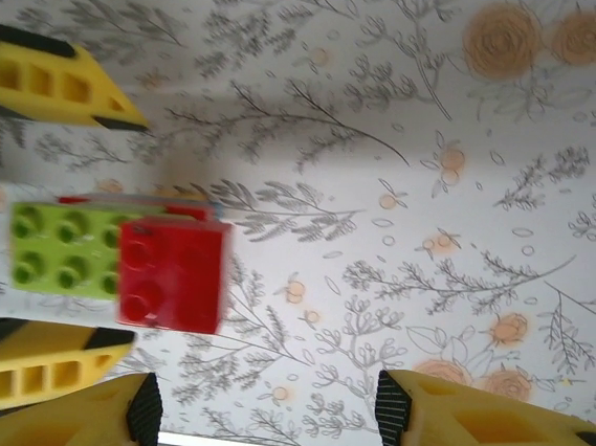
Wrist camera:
After a 180-degree roll of the camera about its lens axis, is the small red lego brick at <173, 269> pictured to the right or left of the green brick at <66, 243>?
left
Is the list [the small red lego brick at <173, 269>, the green brick at <66, 243>] already sorted by image x from largest to smallest, with x growing rightward?
yes
